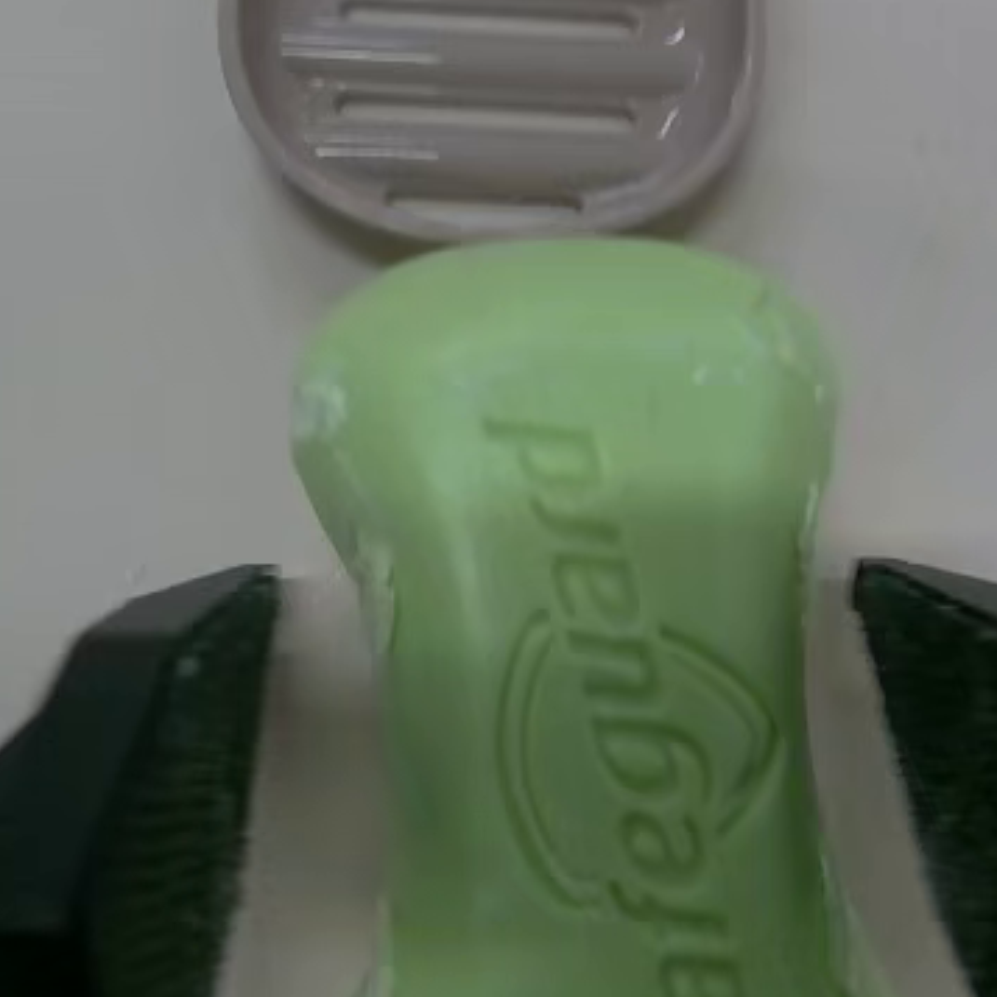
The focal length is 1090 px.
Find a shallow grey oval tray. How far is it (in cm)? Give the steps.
Pixel: (481, 43)
Edge pixels: (222, 44), (758, 44)
Apparent size = 758 − 222 = 536 px
Physical size ≈ 5.4 cm
Distance from the camera = focal length × physical size / apparent size = 1090 × 5.4 / 536 = 11.0 cm
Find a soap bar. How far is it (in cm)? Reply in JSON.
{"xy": [562, 442], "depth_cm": 8.4}
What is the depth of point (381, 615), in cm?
8.7
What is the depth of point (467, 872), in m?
0.081
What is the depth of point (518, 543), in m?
0.083
